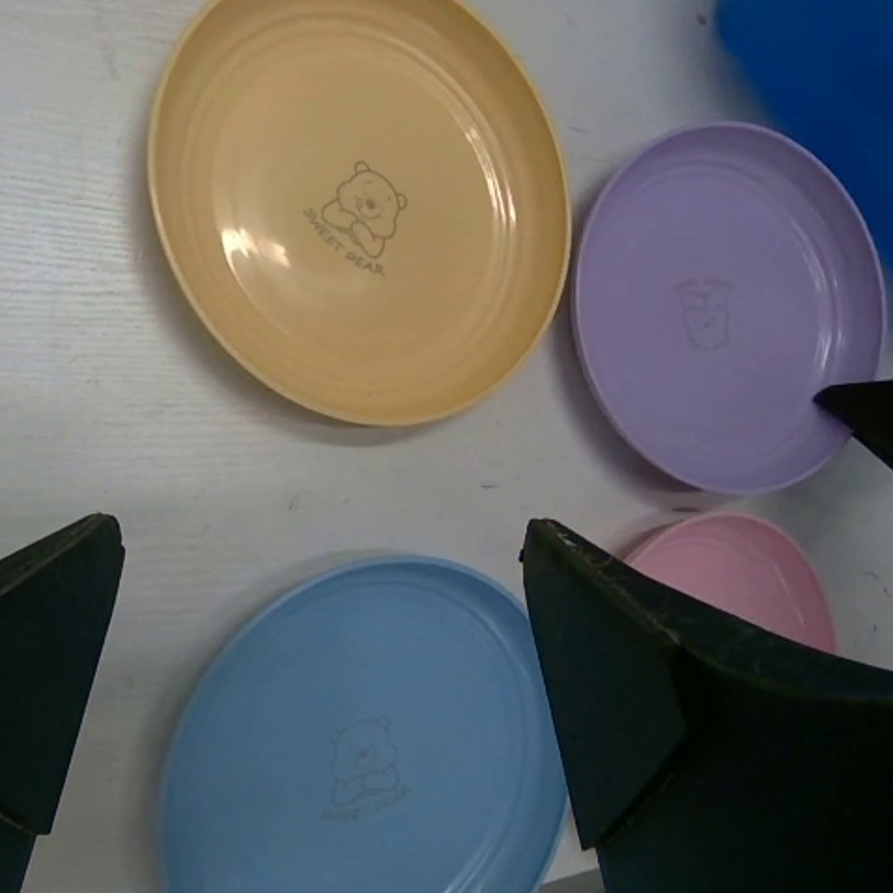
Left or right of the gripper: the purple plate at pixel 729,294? That's right.
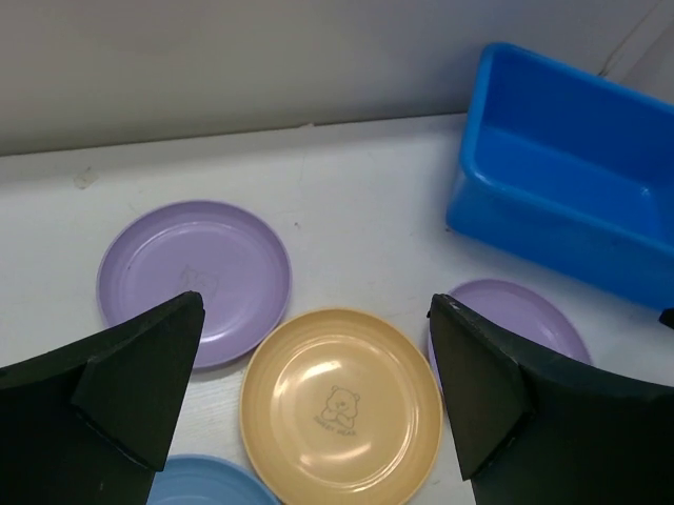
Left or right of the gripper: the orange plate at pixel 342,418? That's right.
